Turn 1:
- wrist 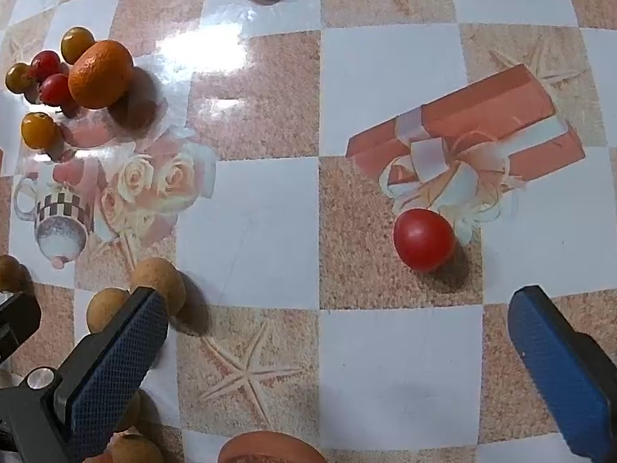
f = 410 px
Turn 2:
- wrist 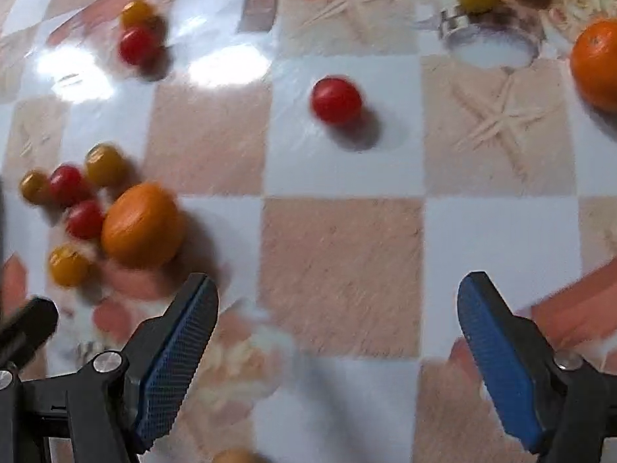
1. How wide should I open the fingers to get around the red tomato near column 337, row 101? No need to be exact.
Approximately 21 millimeters
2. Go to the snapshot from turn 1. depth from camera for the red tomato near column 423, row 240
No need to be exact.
Approximately 140 millimeters
